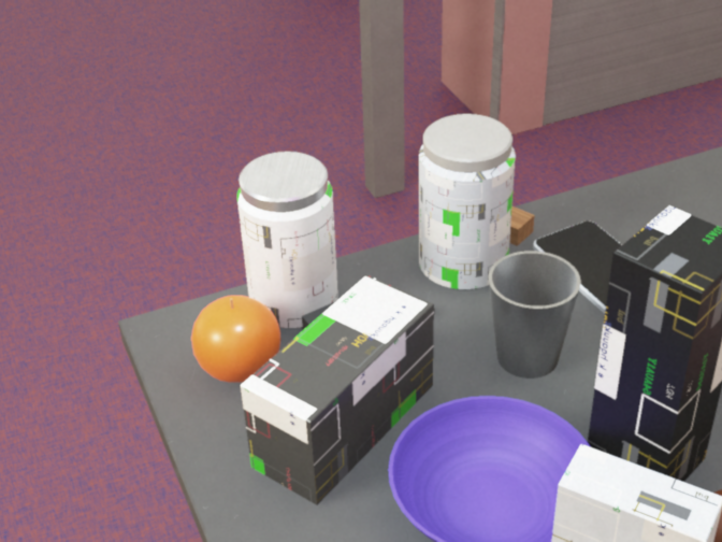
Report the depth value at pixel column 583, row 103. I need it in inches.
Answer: 102.5in.
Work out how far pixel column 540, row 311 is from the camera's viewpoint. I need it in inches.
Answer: 37.2in.
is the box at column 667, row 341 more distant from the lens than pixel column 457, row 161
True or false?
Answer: False.
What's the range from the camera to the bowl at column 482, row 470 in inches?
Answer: 36.3in.
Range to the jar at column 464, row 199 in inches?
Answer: 40.7in.
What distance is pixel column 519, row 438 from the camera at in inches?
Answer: 36.6in.
